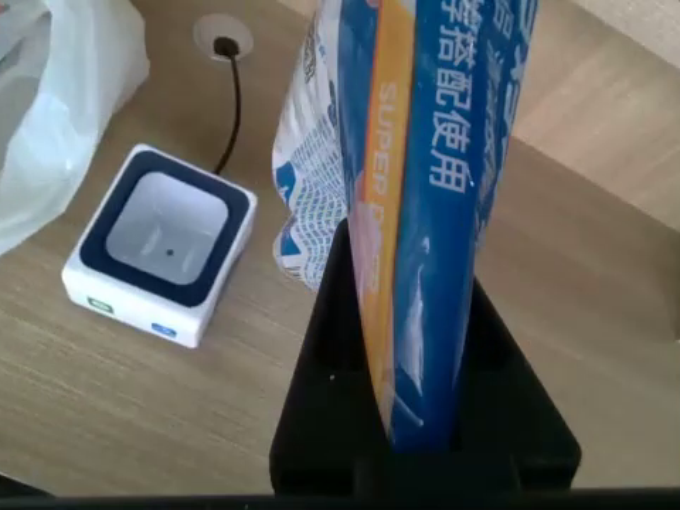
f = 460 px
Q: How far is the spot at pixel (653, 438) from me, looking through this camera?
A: It's 18.0 in away.
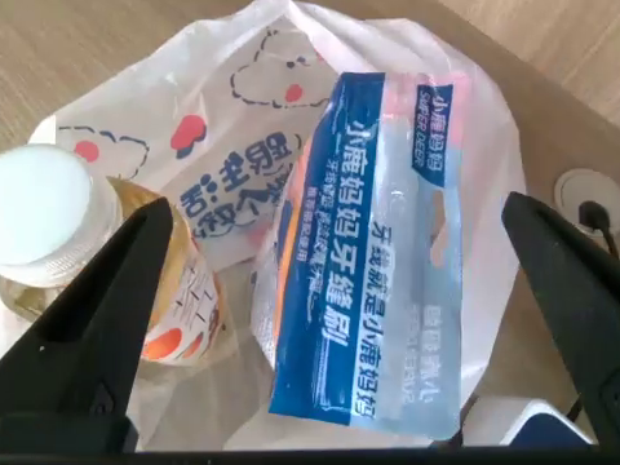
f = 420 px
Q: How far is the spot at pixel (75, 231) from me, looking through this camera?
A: It's 4.3 in away.
